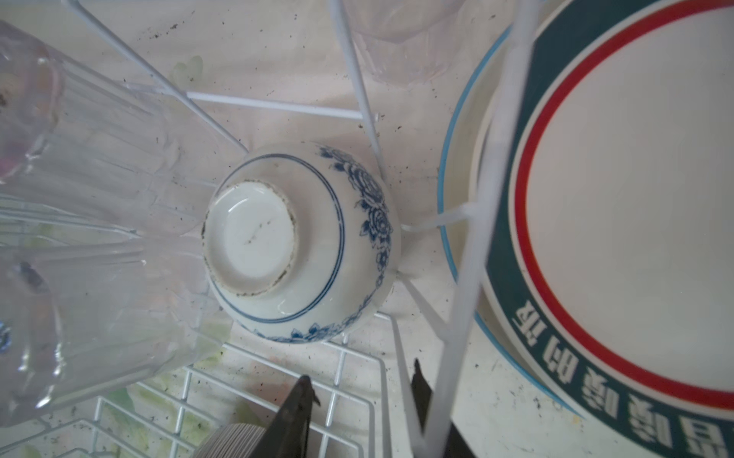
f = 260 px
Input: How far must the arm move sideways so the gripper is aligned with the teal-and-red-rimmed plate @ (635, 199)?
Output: That's 12.9 cm to the right.
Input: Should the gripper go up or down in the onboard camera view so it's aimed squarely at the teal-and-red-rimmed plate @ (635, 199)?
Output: Up, in the image.
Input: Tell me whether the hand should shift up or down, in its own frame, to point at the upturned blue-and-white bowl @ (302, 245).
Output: It's up in the gripper's frame.
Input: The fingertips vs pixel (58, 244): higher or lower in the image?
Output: The fingertips are lower in the image.
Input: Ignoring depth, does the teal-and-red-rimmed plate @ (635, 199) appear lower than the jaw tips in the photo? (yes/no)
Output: No.
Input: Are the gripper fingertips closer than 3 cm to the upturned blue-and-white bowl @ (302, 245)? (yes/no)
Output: no
